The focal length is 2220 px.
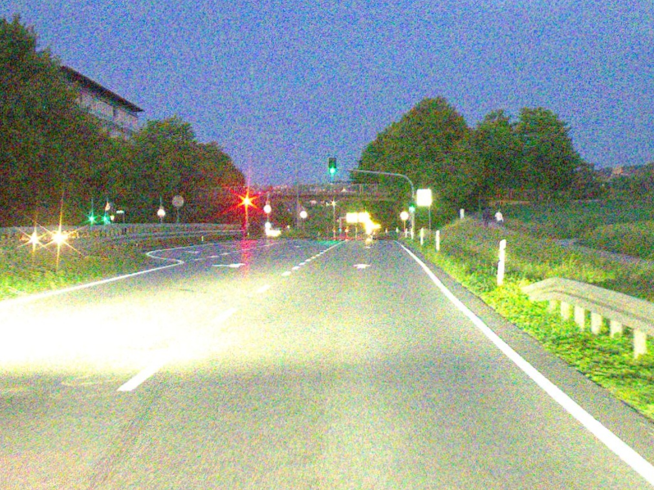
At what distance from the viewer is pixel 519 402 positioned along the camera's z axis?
17824 millimetres

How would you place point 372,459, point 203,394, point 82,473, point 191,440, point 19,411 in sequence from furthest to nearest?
point 203,394 > point 19,411 > point 191,440 > point 372,459 > point 82,473

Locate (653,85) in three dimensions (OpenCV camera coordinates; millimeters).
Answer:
(2146, -1039, 14530)

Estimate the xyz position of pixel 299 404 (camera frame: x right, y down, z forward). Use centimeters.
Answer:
(-22, 125, 1734)

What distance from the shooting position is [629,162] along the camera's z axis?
14.9m

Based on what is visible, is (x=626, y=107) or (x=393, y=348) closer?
(x=626, y=107)

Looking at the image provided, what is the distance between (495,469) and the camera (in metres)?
13.1

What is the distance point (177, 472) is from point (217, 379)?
686 cm

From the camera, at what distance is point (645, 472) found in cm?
1302

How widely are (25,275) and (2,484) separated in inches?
1212

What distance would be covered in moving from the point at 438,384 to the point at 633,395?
1.93 meters

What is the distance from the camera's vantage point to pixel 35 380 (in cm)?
1933

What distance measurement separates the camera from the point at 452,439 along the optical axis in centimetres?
1480

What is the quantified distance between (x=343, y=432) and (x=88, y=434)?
175cm

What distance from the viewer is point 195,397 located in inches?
711

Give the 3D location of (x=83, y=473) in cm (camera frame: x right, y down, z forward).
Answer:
(-140, 131, 1279)

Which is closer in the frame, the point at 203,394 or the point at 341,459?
the point at 341,459

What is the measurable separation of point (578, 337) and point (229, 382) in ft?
28.2

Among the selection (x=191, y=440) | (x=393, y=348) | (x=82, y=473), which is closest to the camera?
(x=82, y=473)

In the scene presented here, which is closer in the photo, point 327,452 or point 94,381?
point 327,452

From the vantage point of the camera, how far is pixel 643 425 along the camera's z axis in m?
16.0

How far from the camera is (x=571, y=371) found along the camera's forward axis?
21212 mm

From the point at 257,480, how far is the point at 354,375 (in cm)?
796
